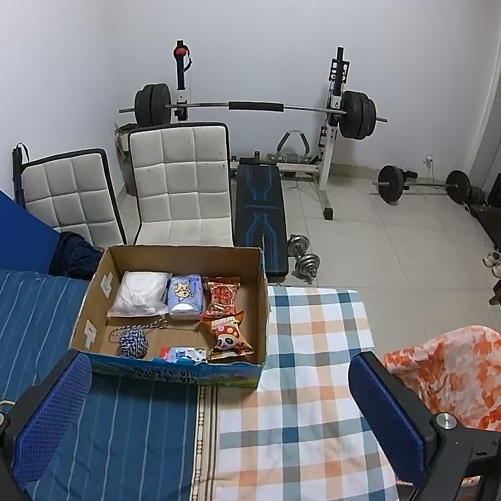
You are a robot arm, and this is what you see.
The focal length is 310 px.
Tell me how wide the blue tissue pack is. Just about 7.5cm.
Camera distance of the orange-white blanket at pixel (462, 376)? It's roughly 47.8cm from the lens.
The barbell bench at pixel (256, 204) or the blue tissue pack, which one's closer? The blue tissue pack is nearer the lens.
From the camera, how far is the white soft bag? About 59.5cm from the camera.
From where this photo was taken, how far away is the open cardboard box? 56.6cm from the camera.
